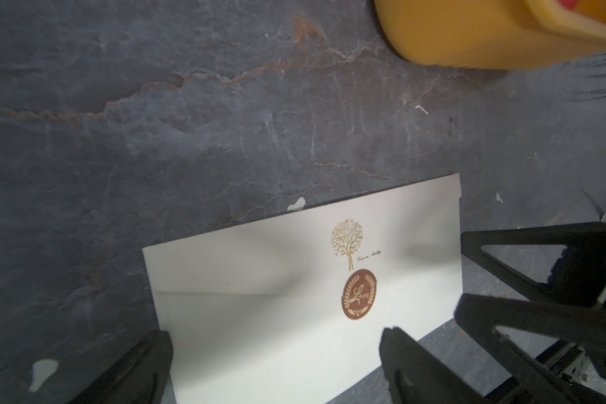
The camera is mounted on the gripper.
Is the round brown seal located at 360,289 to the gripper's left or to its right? right
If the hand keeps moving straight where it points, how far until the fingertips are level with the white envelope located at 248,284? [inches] about 0.7 inches
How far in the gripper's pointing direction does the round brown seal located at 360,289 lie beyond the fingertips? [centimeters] about 4.1 centimeters
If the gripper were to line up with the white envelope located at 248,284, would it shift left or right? left
